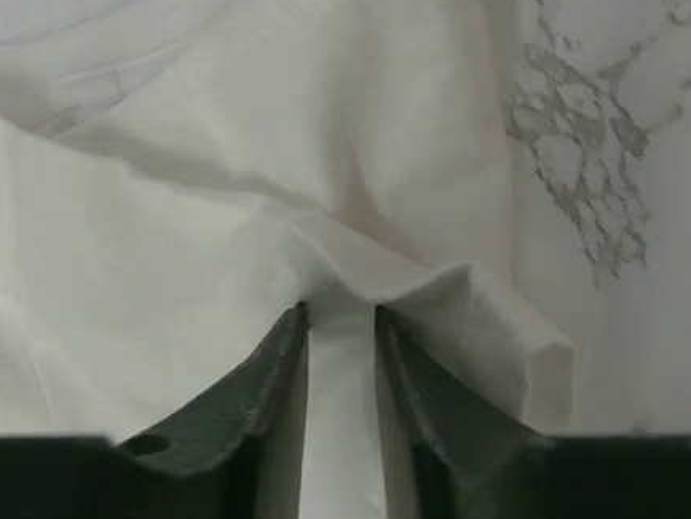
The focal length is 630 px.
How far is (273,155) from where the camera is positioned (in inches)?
5.81

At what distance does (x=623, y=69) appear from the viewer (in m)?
0.12

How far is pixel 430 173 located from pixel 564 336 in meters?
0.05

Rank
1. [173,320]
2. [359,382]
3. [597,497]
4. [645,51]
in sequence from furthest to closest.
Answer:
[173,320] > [359,382] > [645,51] > [597,497]

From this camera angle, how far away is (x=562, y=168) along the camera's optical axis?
133mm

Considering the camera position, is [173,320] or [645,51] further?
[173,320]

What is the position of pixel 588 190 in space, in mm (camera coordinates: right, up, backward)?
(52, 15, -132)

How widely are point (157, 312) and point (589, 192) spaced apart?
0.11 metres

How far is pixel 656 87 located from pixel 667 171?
0.056ft

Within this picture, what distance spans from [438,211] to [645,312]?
1.90 inches

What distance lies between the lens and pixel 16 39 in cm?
20.5

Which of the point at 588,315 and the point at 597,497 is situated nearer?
the point at 597,497

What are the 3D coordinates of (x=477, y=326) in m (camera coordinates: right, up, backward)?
(0.026, -0.013, -0.123)

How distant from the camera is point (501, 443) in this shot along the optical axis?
7.4cm

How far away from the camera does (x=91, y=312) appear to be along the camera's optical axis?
0.596ft

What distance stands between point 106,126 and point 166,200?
3.2 cm

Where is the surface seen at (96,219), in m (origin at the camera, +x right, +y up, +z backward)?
(-0.070, 0.011, -0.174)

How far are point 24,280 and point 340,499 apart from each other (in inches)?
4.54

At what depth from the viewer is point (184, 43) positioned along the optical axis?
0.540 feet

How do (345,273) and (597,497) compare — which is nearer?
(597,497)

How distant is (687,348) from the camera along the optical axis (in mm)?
128

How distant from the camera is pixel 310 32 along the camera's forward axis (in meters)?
0.14

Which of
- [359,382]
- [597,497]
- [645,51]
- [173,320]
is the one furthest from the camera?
[173,320]
